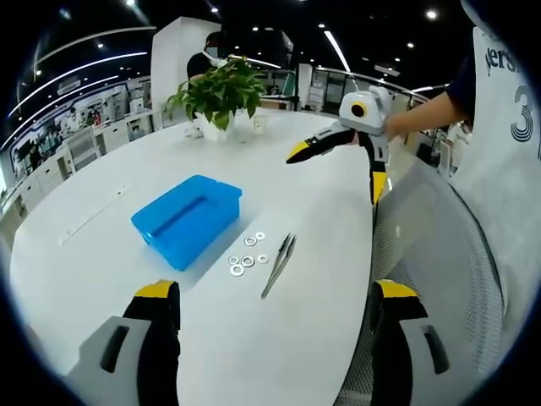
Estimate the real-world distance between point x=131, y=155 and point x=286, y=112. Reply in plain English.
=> Somewhere around 137.8 centimetres.
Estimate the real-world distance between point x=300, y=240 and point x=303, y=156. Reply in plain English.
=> Somewhere around 14.2 centimetres.
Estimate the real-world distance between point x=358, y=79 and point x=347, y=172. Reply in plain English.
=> Somewhere around 621.3 centimetres.
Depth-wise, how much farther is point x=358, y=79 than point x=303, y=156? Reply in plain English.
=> About 409.6 centimetres further away.
